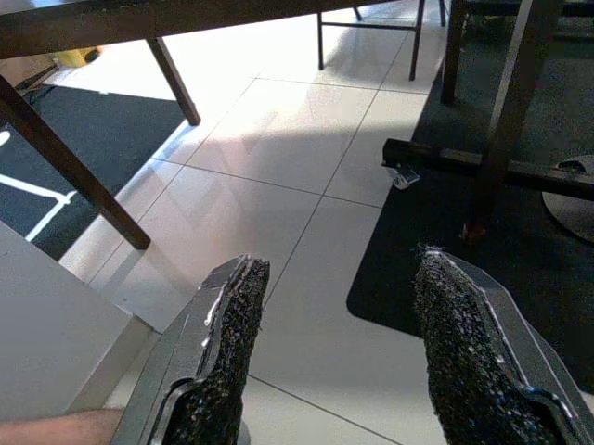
### Depth check: is the spot at pixel 220,351 in front of the spot at pixel 387,427 from the camera's point of view?
yes

### What's the camera's distance to the spot at pixel 309,186, in m? Roughly is fine.
1.11 m

### Find the depth of the spot at pixel 213,217. I need it in m. Roughly is fine.
1.10 m

### Which one is closer up, the spot at pixel 565,183 or the spot at pixel 413,168?
the spot at pixel 565,183

### What distance separates the spot at pixel 308,77 from the camera, in m? Roughly is fine.
1.42 m

### If I drew a straight line from the spot at pixel 387,427 to the spot at pixel 213,217, how long would it be, in m? Roughly is fine.
0.71 m

